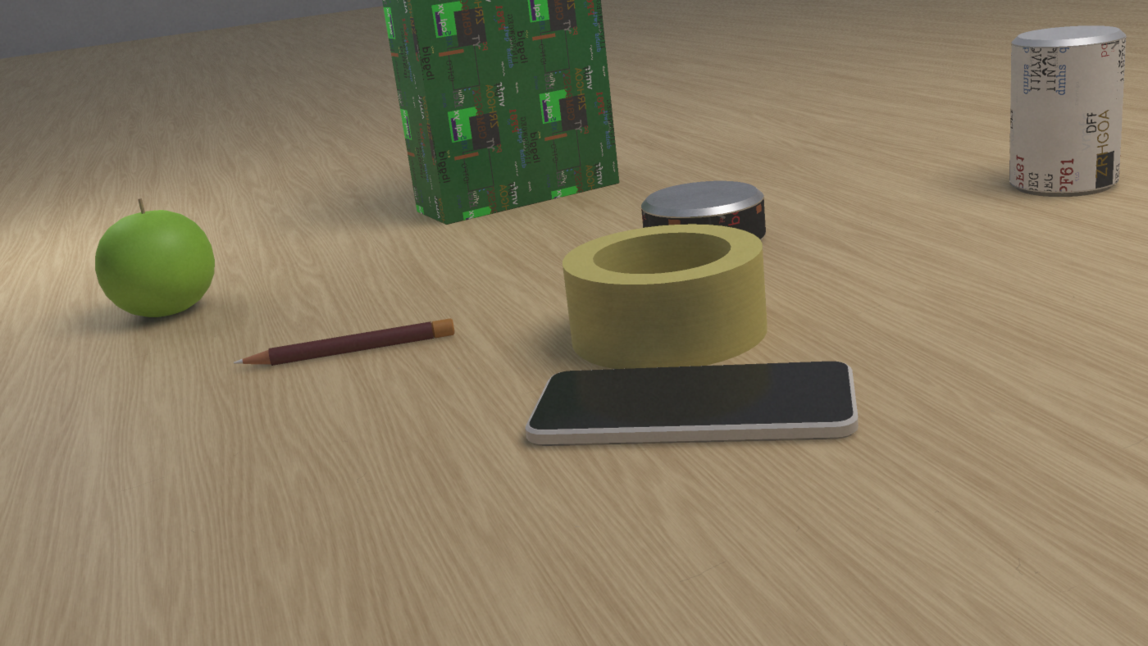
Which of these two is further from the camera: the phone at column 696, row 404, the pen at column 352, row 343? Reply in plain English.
In this photo, of the phone at column 696, row 404 and the pen at column 352, row 343, the more distant one is the pen.
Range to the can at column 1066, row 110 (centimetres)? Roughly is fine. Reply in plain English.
The camera sees the can at column 1066, row 110 at a depth of 79 cm.
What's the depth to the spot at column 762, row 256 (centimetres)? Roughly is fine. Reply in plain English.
The camera depth at the spot at column 762, row 256 is 61 cm.
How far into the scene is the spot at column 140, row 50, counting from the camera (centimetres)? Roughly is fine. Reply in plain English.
The camera sees the spot at column 140, row 50 at a depth of 327 cm.
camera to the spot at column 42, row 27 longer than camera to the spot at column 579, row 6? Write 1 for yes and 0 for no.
1
